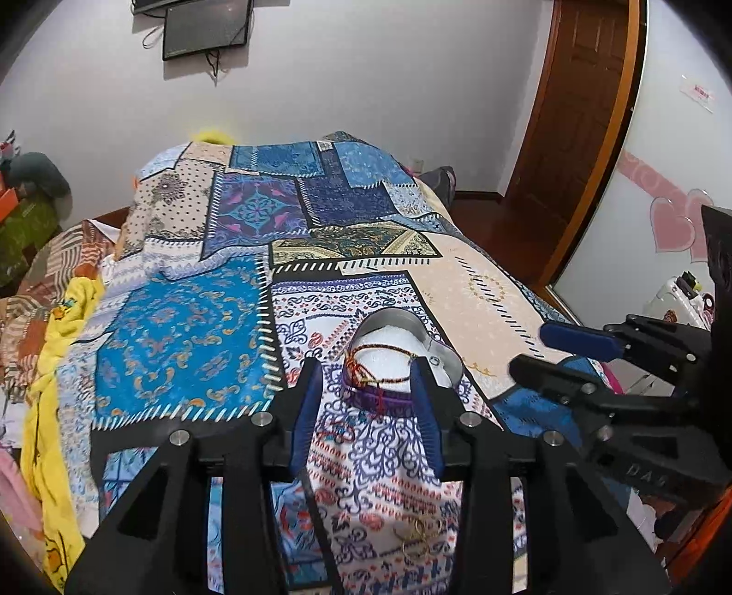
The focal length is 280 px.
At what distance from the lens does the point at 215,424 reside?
18.7 cm

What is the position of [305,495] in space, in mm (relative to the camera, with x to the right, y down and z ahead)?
(-44, 145, 167)

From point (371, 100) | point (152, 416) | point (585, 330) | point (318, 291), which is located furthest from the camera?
point (371, 100)

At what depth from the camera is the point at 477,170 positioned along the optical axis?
184.7 cm

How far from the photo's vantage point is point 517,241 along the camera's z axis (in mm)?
1711

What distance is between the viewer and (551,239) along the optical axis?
5.309 feet

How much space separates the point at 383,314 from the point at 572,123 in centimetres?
196.2

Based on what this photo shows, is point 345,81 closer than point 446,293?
No

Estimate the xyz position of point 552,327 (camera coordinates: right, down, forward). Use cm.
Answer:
(11.5, 1.9, 14.6)

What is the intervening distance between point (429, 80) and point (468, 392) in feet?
5.532

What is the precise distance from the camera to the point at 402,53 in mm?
1082

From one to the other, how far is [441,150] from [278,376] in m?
1.835

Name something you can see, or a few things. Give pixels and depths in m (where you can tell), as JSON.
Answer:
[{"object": "patchwork bedspread", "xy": [192, 339], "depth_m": 0.245}, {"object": "heart-shaped tin", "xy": [441, 355], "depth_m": 0.237}, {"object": "wooden door", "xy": [579, 117], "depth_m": 1.122}, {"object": "yellow blanket", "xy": [49, 366]}]

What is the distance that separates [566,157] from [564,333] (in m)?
1.927

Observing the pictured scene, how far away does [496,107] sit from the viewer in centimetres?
148.0

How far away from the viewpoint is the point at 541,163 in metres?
1.551

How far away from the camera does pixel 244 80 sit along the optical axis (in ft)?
3.086

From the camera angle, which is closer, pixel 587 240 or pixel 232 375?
pixel 232 375
